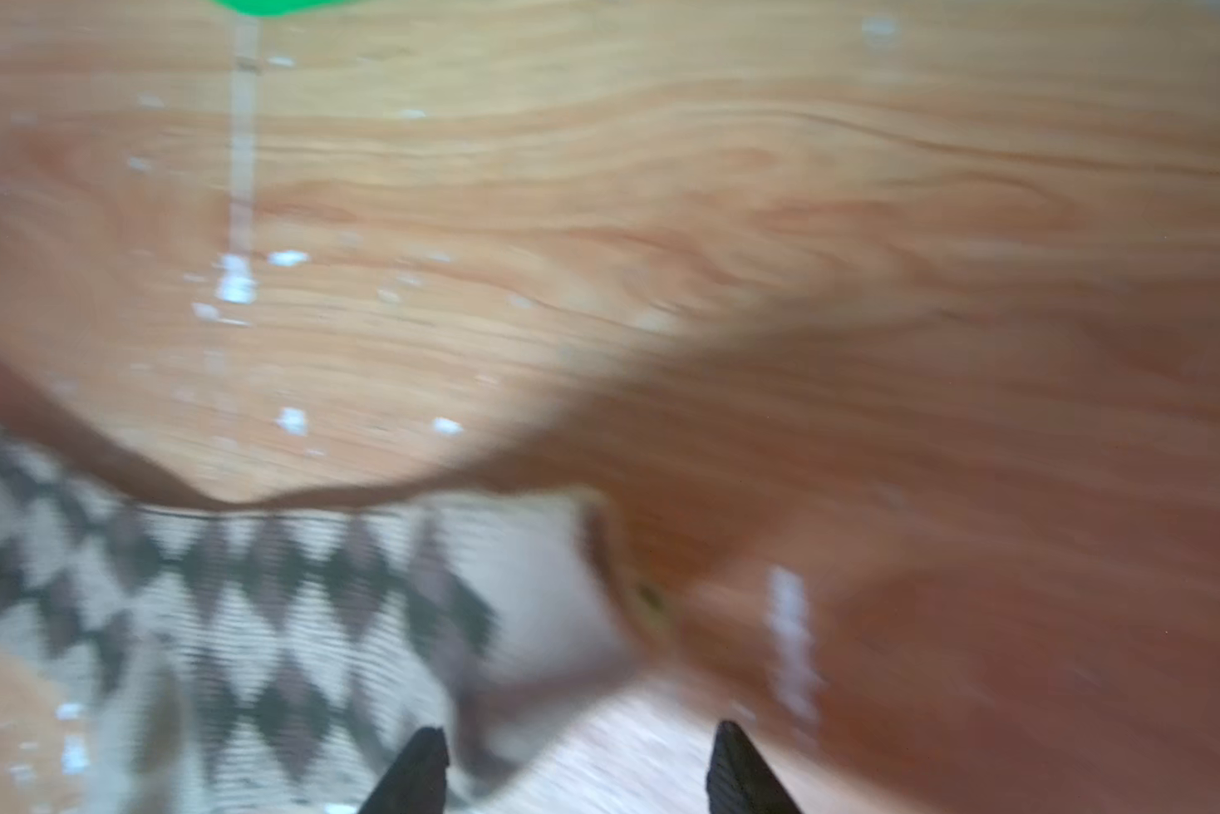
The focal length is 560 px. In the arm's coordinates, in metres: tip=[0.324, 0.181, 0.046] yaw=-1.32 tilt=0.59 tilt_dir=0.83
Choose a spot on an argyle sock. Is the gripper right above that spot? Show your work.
Argyle sock: pixel (260, 644)
Where the gripper would land: (631, 686)
Gap right in the image: about -0.104 m
Gap up in the image: about -0.002 m
Image right, in the arm's axes = (cos(yaw), sin(yaw)) = (cos(-1.32), sin(-1.32)) = (0.248, -0.969)
Image up, in the arm's axes = (-sin(yaw), cos(yaw)) = (0.969, 0.248)
Move = gap right * image right + gap up * image up = -0.104 * (0.248, -0.969) + (-0.002) * (0.969, 0.248) = (-0.028, 0.100) m
Goal = tip + move = (0.324, 0.181) + (-0.028, 0.100) = (0.296, 0.281) m
Distance to move = sqrt((-0.028)^2 + 0.100^2) = 0.104 m
Lined up (within 0.02 m)? 0.104 >= 0.02, so no
